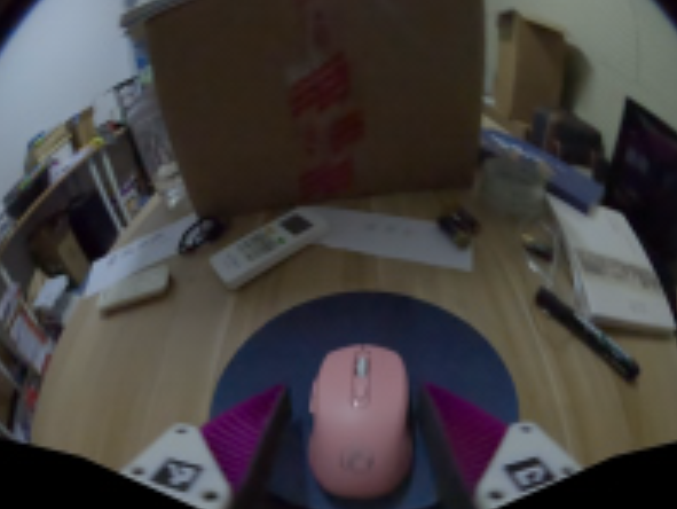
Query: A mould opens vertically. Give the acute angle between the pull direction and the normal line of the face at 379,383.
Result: 17°
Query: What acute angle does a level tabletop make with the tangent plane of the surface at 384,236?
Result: 1°
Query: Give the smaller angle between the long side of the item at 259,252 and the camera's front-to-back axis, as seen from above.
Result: 55°
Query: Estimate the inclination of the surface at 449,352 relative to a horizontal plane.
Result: 1°
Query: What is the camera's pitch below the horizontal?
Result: 40°
